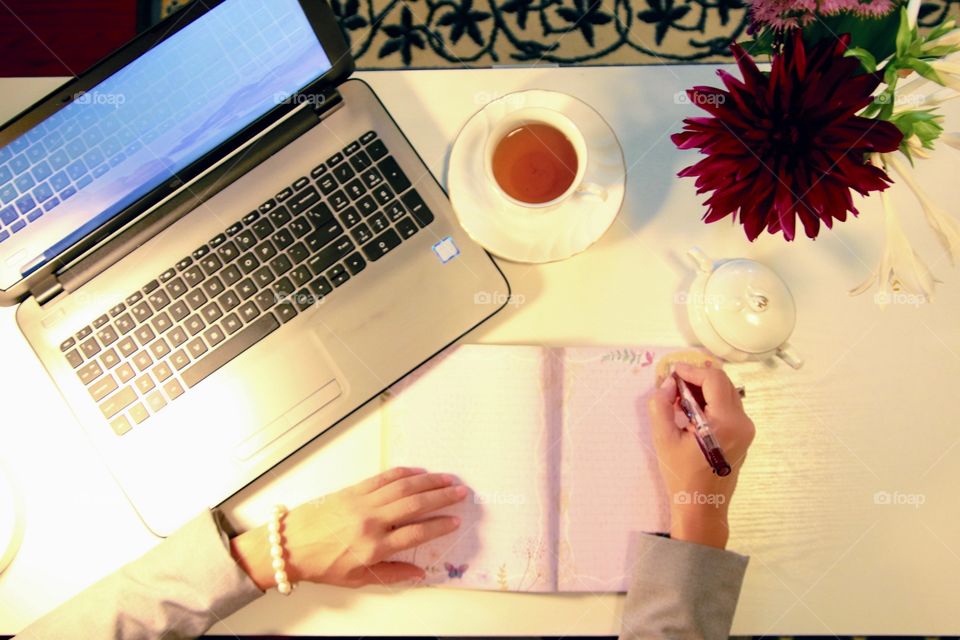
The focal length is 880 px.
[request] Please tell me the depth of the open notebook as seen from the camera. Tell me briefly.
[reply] The open notebook sits 0.769 meters from the camera.
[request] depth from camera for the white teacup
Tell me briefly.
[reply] The z-distance from the camera to the white teacup is 0.717 meters.
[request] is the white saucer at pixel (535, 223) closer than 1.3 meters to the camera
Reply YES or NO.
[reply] YES.
